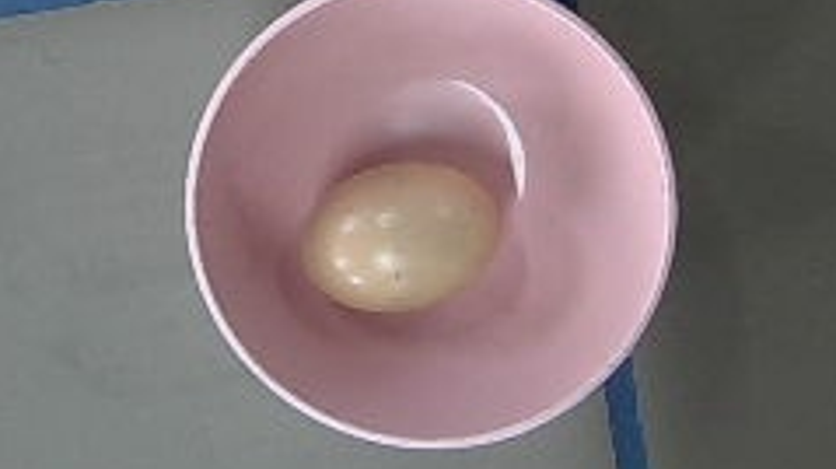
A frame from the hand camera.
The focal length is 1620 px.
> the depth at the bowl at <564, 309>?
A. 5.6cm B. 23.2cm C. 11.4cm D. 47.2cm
D. 47.2cm
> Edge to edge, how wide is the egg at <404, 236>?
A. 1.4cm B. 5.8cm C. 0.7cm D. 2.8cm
B. 5.8cm
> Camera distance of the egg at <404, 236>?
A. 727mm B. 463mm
B. 463mm
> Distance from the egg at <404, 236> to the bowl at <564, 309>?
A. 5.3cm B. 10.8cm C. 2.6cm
A. 5.3cm
